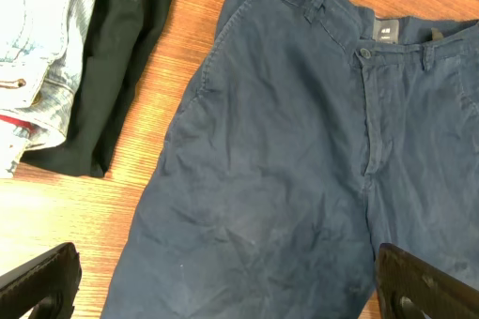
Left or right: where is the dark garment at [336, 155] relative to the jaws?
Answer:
right
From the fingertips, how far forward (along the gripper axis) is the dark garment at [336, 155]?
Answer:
~25.3cm
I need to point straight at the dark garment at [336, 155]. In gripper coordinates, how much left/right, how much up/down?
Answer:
right 12.7cm; down 9.2cm
